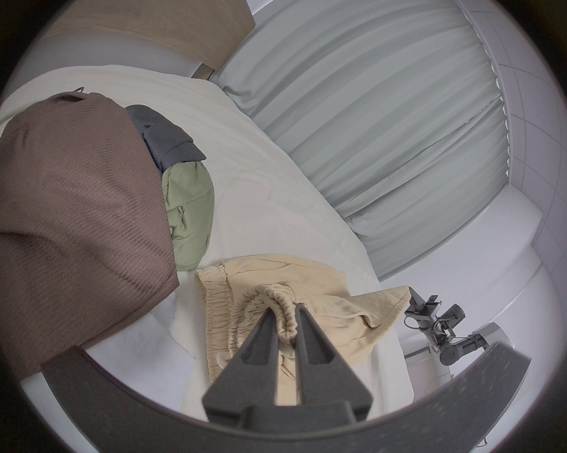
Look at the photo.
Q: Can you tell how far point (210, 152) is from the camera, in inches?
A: 11.6
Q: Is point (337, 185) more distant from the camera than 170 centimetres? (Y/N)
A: N
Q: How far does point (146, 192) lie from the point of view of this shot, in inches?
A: 4.4
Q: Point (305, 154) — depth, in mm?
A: 1038
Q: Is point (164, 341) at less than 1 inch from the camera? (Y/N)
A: N
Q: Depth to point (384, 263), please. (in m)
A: 1.704
